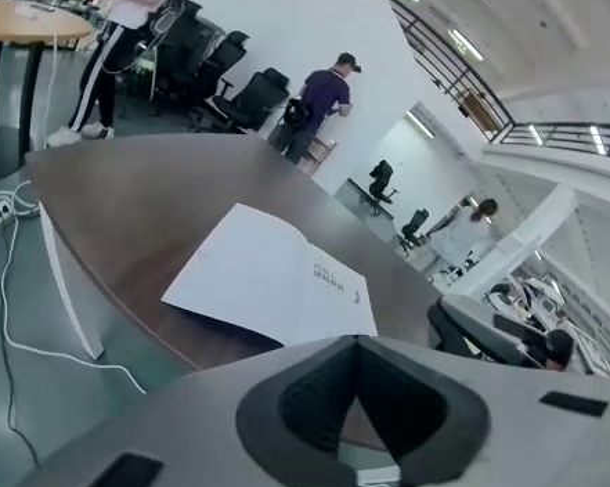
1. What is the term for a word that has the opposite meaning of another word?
An antonym
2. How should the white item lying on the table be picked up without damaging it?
Grip it gently near one edge so that it is not creased or torn.
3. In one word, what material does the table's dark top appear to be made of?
Wood
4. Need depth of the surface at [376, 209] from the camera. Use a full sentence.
The image puts the surface at [376, 209] at a depth of 4.9m.
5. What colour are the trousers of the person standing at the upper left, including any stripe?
Black with a white stripe
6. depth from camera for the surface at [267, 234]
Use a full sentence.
Along the camera's viewing axis, the surface at [267, 234] is 0.4m out.
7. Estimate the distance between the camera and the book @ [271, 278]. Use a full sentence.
Measured from the camera, the book @ [271, 278] is 0.3m away.
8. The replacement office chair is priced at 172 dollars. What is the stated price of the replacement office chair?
172 dollars
